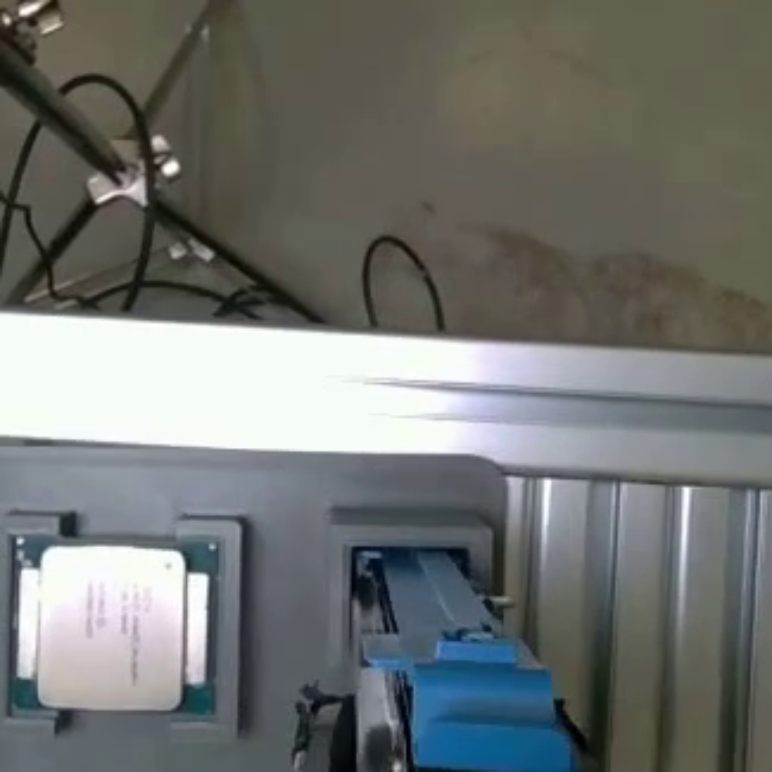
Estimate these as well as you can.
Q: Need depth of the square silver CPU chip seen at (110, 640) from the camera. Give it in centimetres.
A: 23.7 centimetres
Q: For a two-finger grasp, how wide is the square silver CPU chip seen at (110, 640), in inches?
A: 1.5 inches
